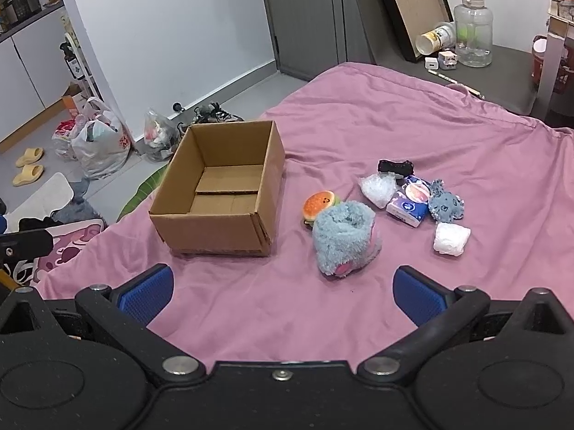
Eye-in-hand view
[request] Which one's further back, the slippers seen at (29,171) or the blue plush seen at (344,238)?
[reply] The slippers
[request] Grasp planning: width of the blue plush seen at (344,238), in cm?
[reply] About 7.6 cm
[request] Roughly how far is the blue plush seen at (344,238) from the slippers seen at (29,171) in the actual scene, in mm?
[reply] About 1962 mm
